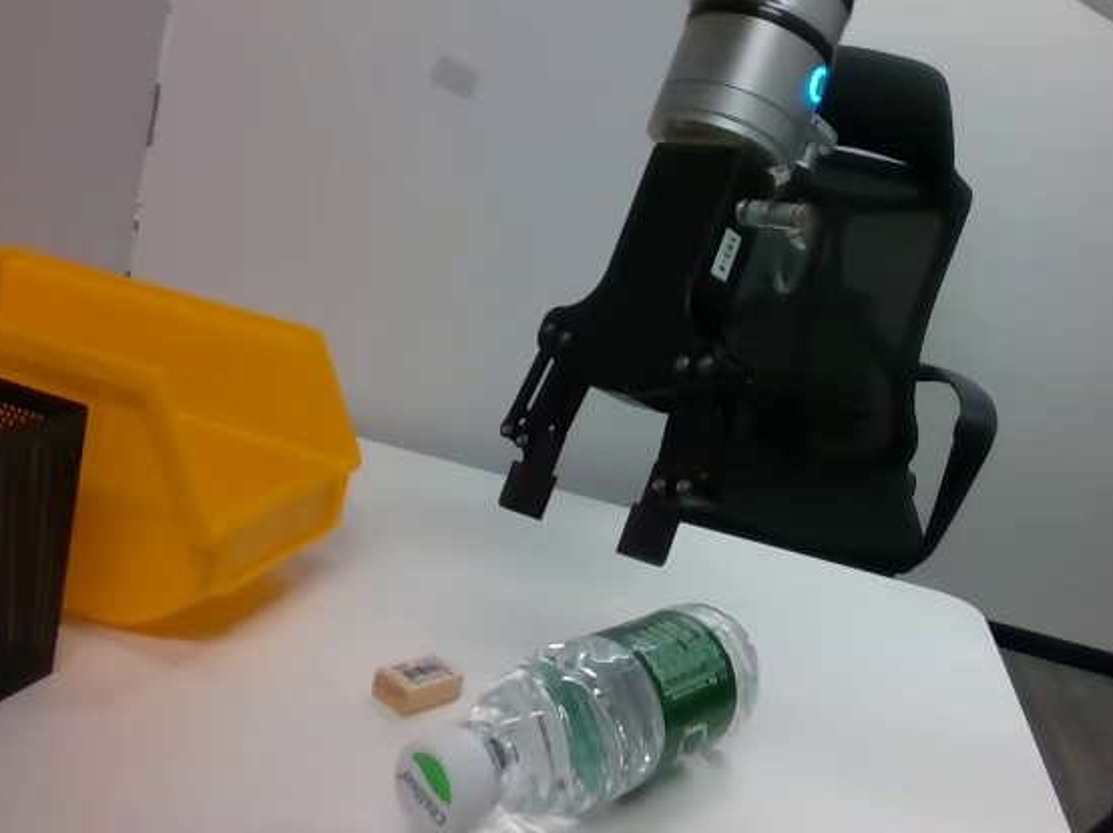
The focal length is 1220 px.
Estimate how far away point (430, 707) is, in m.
0.511
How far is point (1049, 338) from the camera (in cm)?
247.3
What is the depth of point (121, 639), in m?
0.513
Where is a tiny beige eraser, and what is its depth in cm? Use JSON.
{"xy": [418, 683], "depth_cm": 50.3}
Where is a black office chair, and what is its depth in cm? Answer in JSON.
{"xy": [850, 374], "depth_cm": 221.8}
